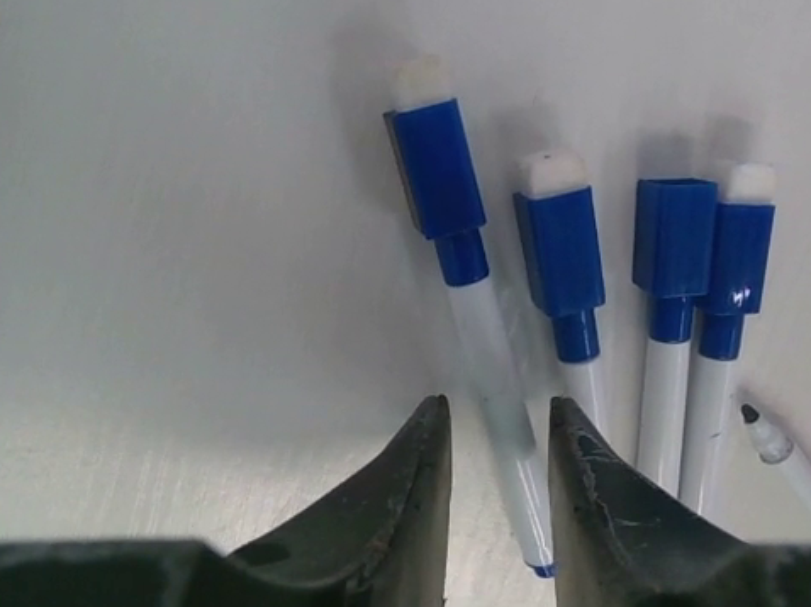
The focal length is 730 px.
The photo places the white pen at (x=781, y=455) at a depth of 0.17 meters.
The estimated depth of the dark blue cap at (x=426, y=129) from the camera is 0.13 meters.
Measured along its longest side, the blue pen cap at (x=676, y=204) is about 0.03 meters.
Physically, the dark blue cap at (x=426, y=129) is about 0.03 meters in length.
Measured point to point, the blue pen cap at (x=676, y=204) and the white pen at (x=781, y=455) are 0.07 meters apart.
